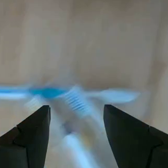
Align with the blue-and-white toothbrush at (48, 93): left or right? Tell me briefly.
That's left.
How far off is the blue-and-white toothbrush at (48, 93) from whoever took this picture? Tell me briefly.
I'd say 0.186 m.
